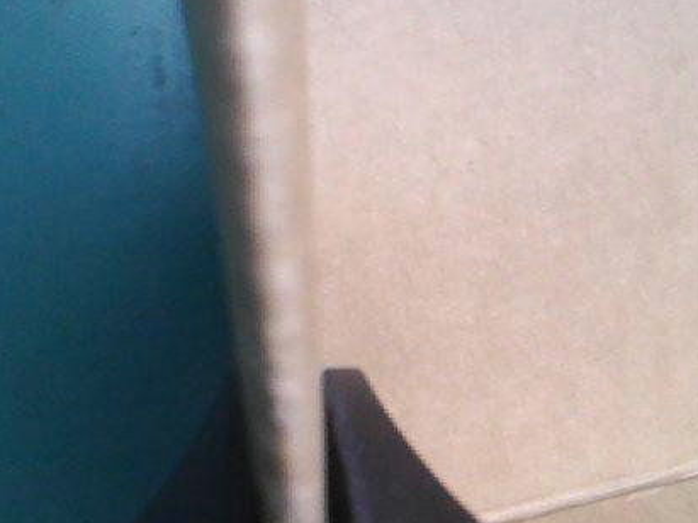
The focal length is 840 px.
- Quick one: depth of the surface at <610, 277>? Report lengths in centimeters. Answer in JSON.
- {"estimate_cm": 24.3}
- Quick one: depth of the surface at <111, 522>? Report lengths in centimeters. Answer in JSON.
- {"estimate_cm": 23.3}
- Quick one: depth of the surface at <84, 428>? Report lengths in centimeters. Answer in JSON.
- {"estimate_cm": 22.9}
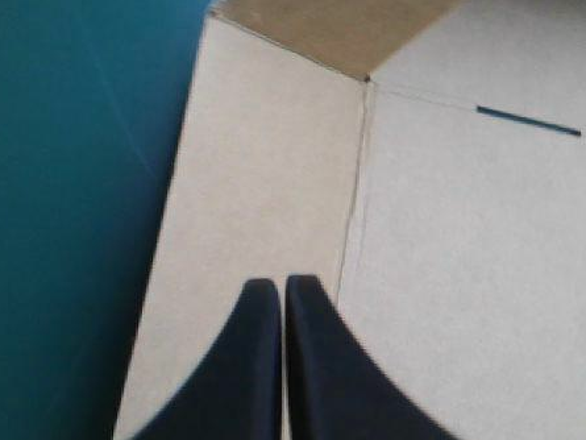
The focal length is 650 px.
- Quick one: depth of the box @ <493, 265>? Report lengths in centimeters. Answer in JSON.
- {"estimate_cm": 33.4}
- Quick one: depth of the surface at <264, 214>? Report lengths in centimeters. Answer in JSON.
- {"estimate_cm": 29.7}
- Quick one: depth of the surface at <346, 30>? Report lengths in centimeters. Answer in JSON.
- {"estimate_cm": 29.4}
